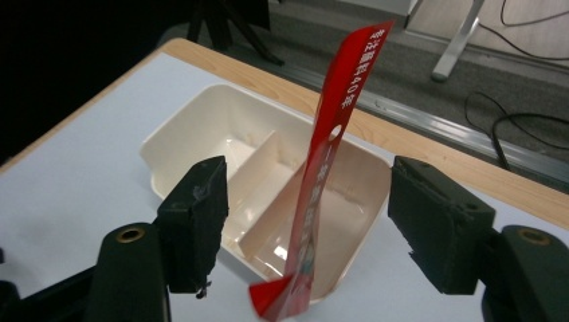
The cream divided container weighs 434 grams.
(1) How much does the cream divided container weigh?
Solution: The cream divided container weighs 434 grams.
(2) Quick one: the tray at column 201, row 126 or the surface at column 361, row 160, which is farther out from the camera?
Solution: tray at column 201, row 126
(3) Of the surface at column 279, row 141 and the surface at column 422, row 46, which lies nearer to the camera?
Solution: surface at column 279, row 141
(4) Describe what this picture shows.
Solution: A red plastic wrapper with white printing stands in front of a cream divided container on a white-topped table, with dark gripper fingers on either side.
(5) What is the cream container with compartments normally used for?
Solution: Holding and separating small items
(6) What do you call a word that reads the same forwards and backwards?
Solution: A palindrome
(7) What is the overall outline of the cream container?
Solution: Roughly rectangular with cut corners
